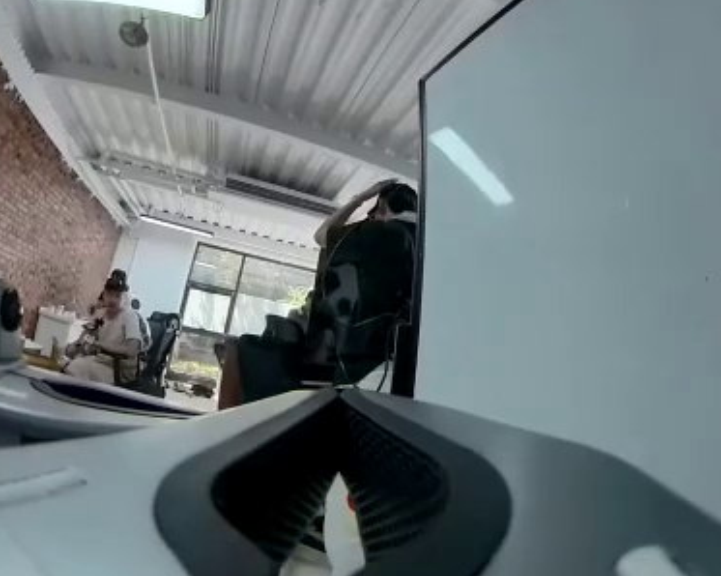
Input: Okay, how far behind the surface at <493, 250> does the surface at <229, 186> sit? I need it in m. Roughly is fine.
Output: 2.4
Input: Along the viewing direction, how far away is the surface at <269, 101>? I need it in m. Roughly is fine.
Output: 2.0
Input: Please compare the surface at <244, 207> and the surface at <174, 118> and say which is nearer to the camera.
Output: surface at <174, 118>
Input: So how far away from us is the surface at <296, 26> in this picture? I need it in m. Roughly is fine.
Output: 1.3
